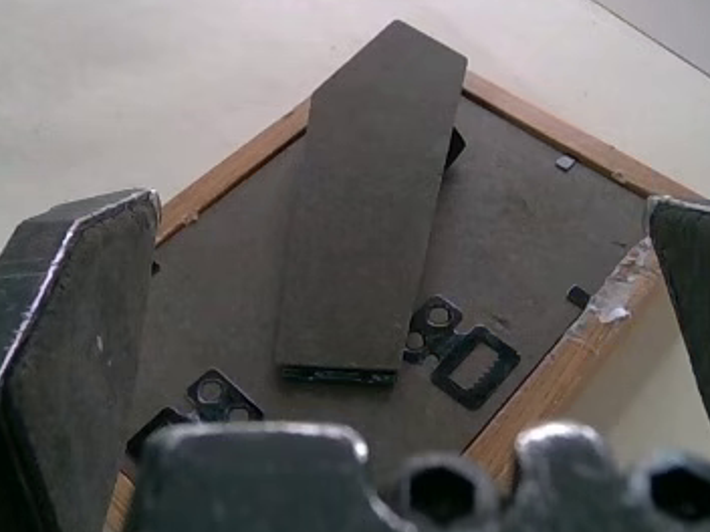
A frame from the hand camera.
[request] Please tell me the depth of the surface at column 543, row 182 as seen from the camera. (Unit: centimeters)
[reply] 24.1 centimetres
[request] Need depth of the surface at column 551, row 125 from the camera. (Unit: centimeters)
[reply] 25.4 centimetres
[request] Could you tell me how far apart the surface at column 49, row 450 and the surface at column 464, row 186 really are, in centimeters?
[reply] 18.5 centimetres
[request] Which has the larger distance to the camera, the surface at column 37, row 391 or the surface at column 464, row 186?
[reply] The surface at column 464, row 186
